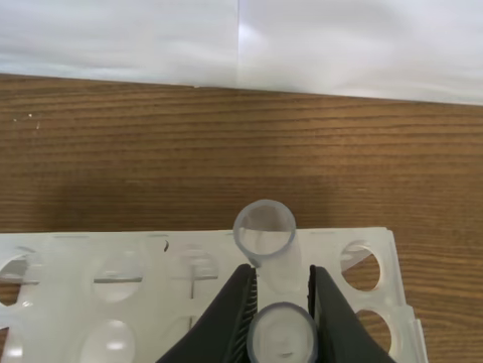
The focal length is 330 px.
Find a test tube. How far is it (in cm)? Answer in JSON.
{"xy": [283, 336], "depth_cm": 7.5}
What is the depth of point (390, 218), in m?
0.238
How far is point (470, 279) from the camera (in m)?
0.225
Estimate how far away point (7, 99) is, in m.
0.242
